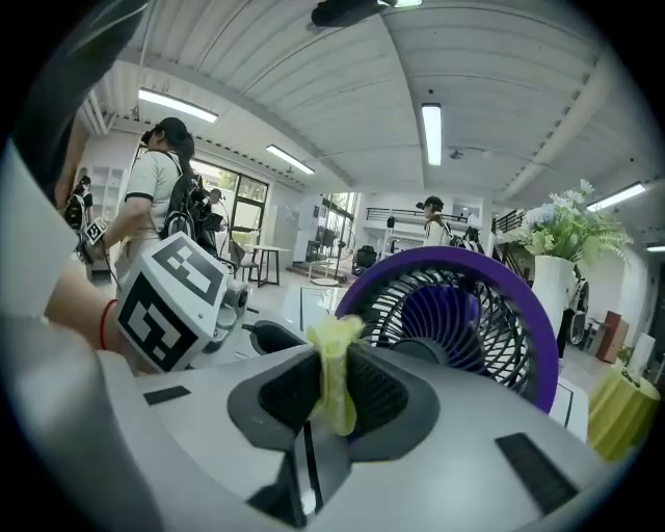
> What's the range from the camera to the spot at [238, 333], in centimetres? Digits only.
12.8
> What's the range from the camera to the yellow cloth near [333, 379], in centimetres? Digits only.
8.9
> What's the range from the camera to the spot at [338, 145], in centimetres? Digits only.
253.2
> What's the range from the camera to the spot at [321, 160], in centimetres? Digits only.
293.7
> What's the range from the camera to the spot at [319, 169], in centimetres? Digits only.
353.6
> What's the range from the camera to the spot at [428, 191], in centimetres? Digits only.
317.6
